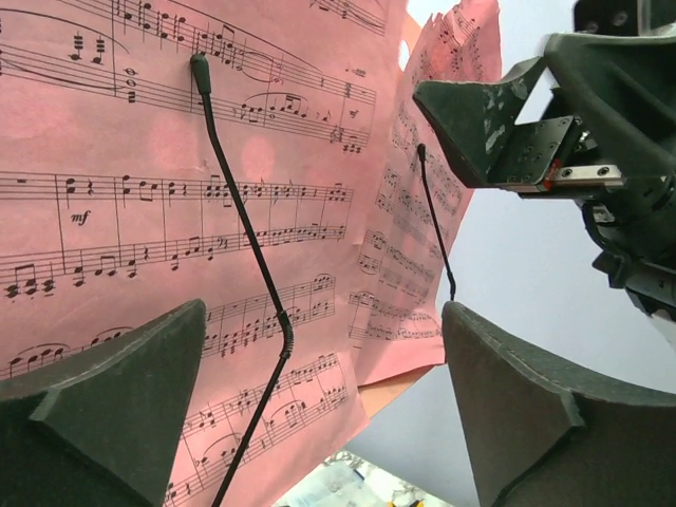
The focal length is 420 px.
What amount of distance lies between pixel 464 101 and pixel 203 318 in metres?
0.191

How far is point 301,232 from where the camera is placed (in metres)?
0.229

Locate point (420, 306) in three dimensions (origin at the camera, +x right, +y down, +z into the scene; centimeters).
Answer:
(7.5, 4.6, 39.2)

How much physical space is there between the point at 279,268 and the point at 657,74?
0.641 ft

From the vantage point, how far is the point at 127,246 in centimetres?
13.8

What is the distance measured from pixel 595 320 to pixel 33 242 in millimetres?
741

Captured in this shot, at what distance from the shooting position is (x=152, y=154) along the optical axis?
0.470ft

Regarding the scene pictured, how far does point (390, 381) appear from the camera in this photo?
0.316 meters

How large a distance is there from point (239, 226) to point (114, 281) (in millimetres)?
58

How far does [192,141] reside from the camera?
0.156 m

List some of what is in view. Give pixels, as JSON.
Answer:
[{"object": "thin black wire holder", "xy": [256, 244]}]

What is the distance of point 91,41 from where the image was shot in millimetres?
122

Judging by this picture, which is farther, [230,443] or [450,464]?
[450,464]

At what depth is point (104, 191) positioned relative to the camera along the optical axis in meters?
0.130

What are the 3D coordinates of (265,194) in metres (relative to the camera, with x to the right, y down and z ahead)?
(-0.037, -0.031, 0.200)

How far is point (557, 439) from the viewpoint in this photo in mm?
71

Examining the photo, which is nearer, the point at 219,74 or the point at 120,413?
the point at 120,413

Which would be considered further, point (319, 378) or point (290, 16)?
point (319, 378)
